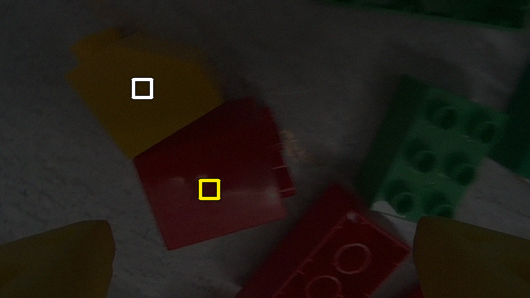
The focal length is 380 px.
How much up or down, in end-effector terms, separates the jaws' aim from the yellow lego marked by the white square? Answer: 3.1 centimeters up.
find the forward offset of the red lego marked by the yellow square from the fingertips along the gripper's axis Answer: Approximately 2.1 centimeters.
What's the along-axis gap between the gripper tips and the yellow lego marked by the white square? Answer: Approximately 2.3 centimeters.
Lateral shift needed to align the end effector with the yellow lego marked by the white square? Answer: 3.2 centimeters left.
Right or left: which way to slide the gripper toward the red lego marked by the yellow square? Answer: Left.
